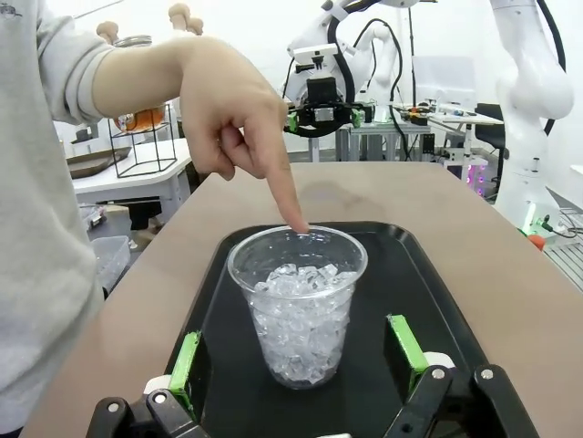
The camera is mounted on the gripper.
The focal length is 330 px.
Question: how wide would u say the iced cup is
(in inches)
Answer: 2.9 inches

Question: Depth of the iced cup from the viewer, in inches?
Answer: 8.9 inches

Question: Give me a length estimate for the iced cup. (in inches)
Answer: 4.5 inches

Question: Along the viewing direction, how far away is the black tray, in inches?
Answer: 9.1 inches

